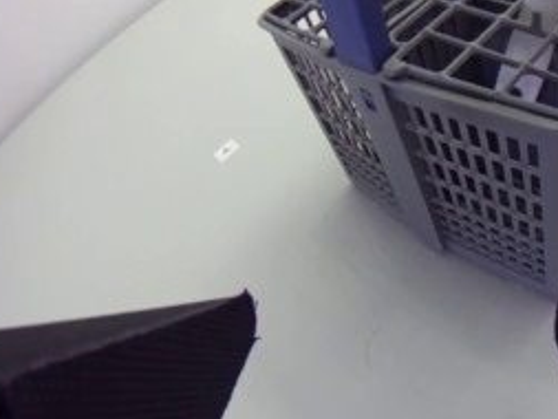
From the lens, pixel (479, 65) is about 15 cm away.
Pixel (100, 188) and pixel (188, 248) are 14 cm apart.
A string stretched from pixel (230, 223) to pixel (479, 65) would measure 20 cm.
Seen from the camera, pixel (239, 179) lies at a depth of 34 cm.
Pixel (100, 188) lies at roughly 41 cm from the camera.
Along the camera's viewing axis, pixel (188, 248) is 32 cm out.
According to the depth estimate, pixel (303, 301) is 26 cm from the camera.
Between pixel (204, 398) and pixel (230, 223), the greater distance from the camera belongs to pixel (230, 223).
